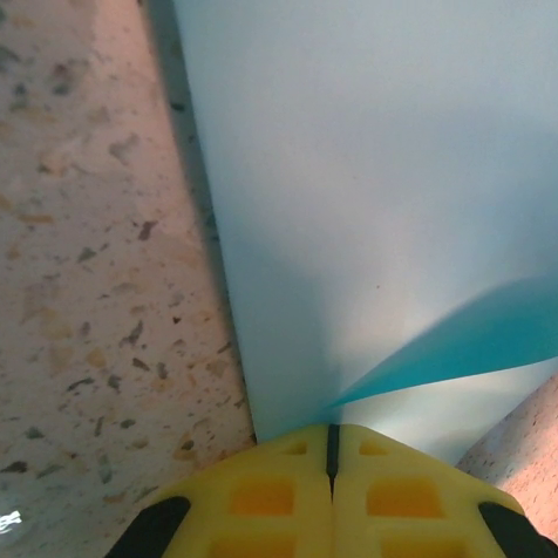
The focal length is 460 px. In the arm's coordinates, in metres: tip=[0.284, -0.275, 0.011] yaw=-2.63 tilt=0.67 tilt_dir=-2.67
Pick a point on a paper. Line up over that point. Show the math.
Paper: pixel (403, 151)
Going straight down, the gripper lands at: (325, 440)
Error right in the picture ≈ 0.017 m
Error up in the picture ≈ 0.056 m
Picture right, in the arm's axes = (cos(yaw), sin(yaw)) = (cos(-2.63), sin(-2.63)) = (-0.872, -0.490)
Picture up, in the arm's axes = (-sin(yaw), cos(yaw)) = (0.490, -0.872)
Move = error right × picture right + error up × picture up = 0.017 × (-0.872, -0.490) + 0.056 × (0.490, -0.872) = (0.013, -0.057) m
New position = tip + move = (0.284, -0.275) + (0.013, -0.057) = (0.297, -0.332) m
Length of the move = √(0.013² + (-0.057)²) = 0.058 m
Lined up before moving (within 0.02 m)? 0.058 ≥ 0.02, so no
